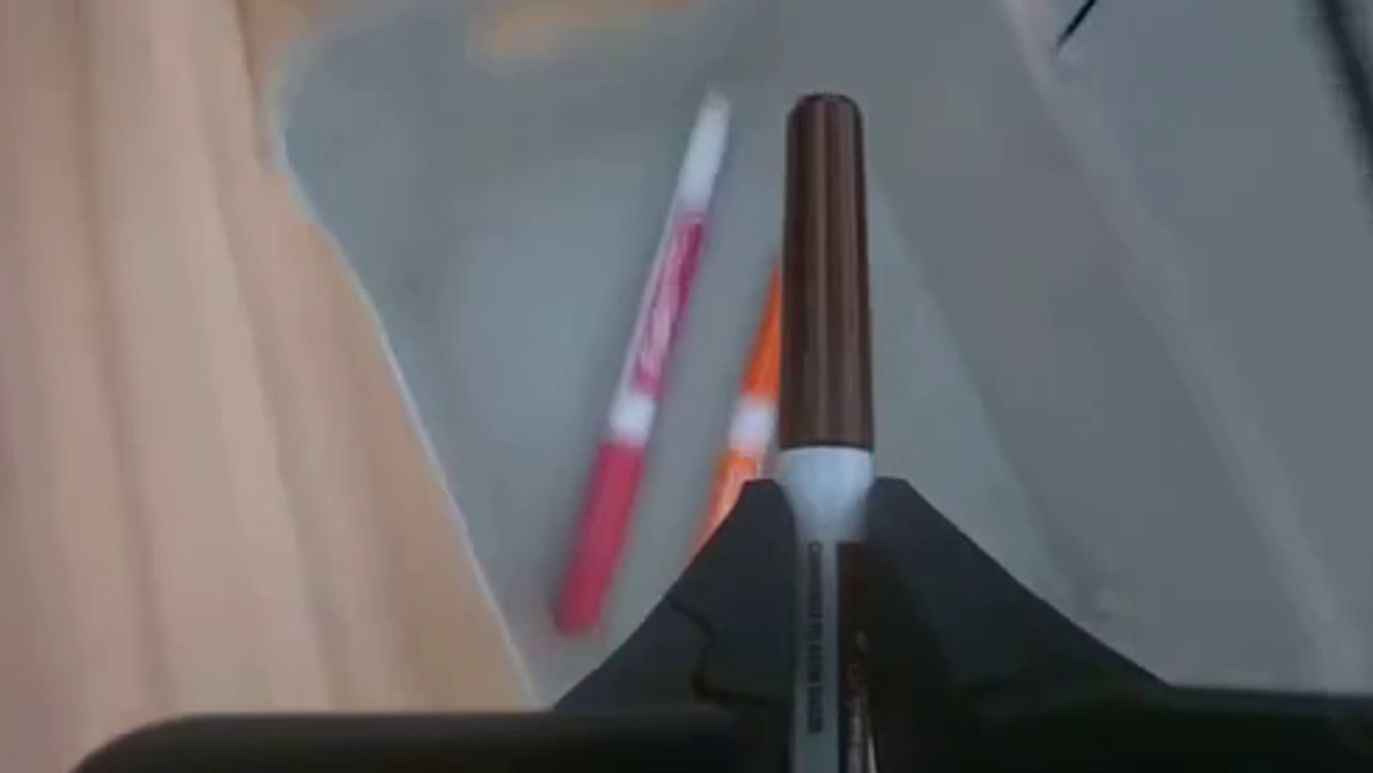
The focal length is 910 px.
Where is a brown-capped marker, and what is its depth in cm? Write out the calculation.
Pixel: (822, 281)
Endpoints: (783, 271), (867, 271)
Size in the image = 867 - 783 = 84 px
True size: about 1.1 cm
Depth = focal length * true size / size in the image = 910 * 1.1 / 84 = 11.9 cm
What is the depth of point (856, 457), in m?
0.104
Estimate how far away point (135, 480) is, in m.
0.212
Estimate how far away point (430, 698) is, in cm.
21.3
